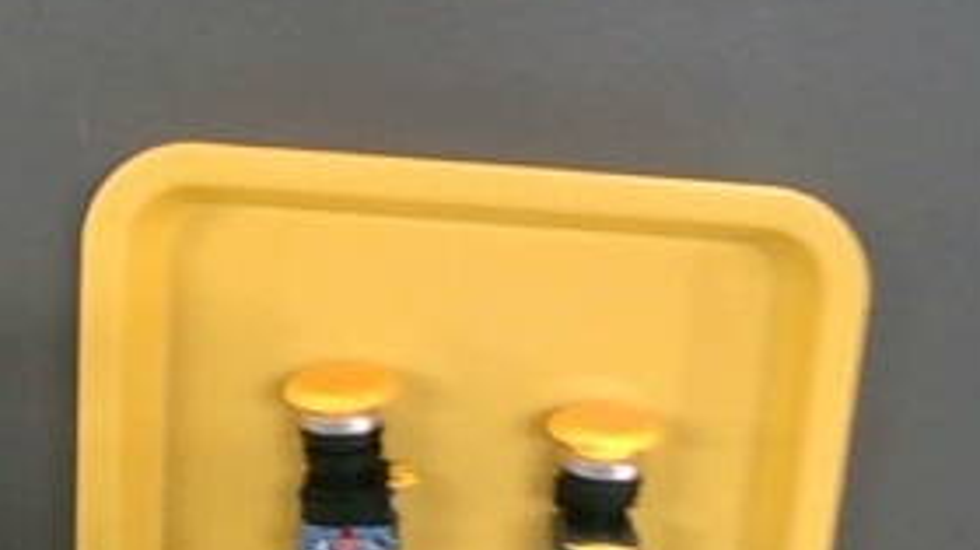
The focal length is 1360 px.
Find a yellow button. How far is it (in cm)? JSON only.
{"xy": [334, 387], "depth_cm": 48.2}
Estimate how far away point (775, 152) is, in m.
0.479
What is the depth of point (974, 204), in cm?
48.1
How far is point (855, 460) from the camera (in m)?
0.503
